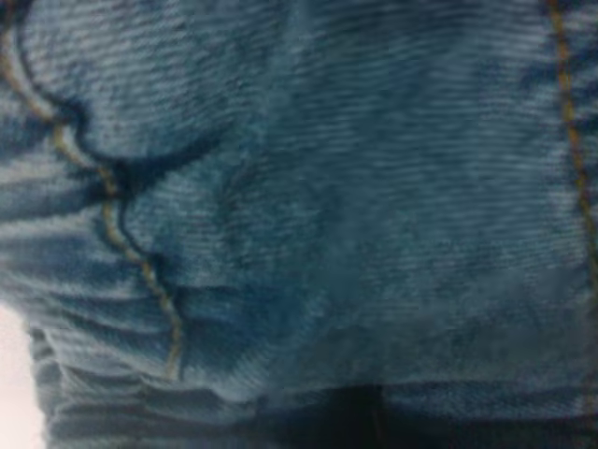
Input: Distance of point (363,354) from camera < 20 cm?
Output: Yes
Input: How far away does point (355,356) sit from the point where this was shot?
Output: 11.9 cm
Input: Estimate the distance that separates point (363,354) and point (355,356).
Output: 0.2 cm
